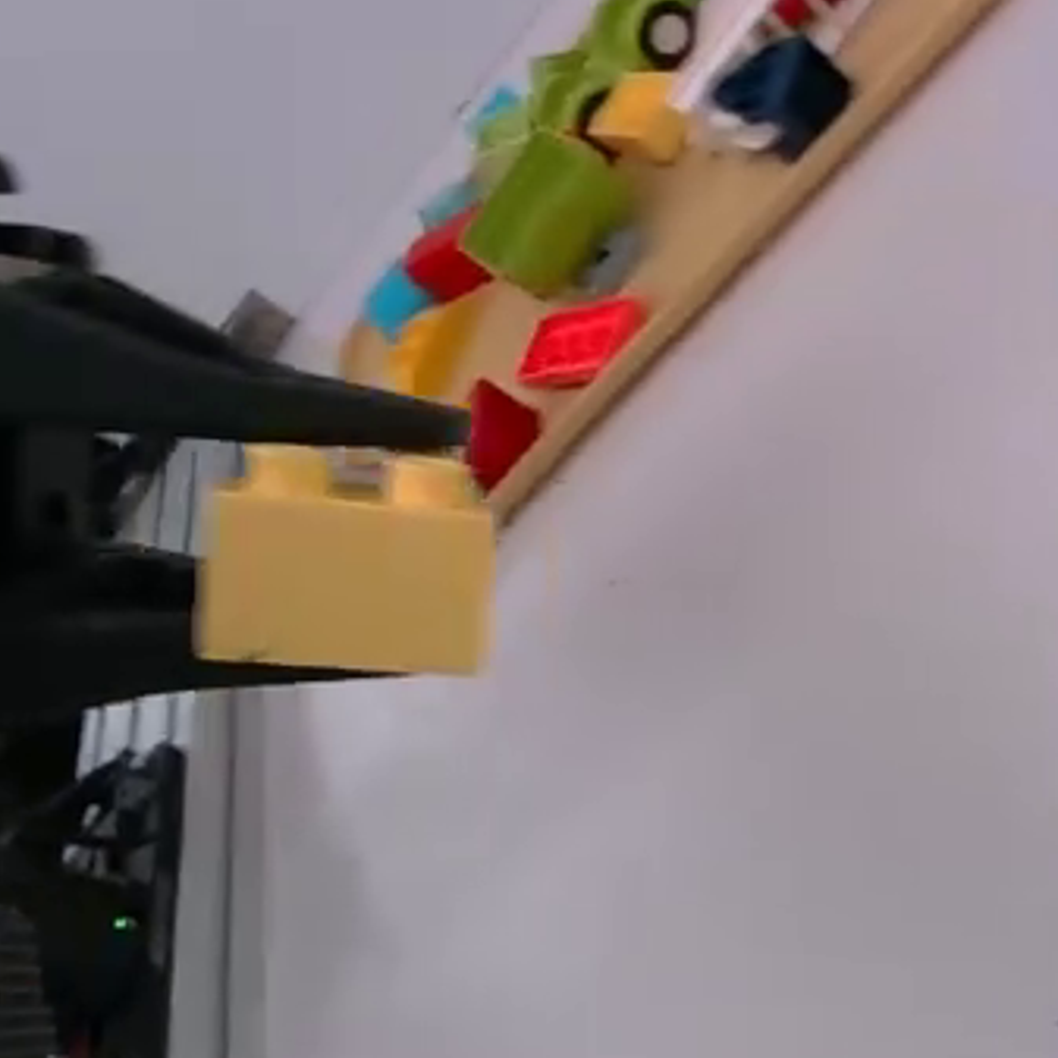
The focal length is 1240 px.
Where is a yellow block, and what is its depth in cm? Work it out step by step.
Position in the image: (632, 124)
Opposite edges: (630, 151), (659, 74)
Size in the image = sqrt((659 - 630)^2 + (151 - 74)^2) = 82 px
Actual size ≈ 3.7 cm
Depth = focal length * actual size / size in the image = 1240 * 3.7 / 82 = 56.0 cm
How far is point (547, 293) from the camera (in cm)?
52.6
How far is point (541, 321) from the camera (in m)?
0.528
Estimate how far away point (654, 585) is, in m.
0.416
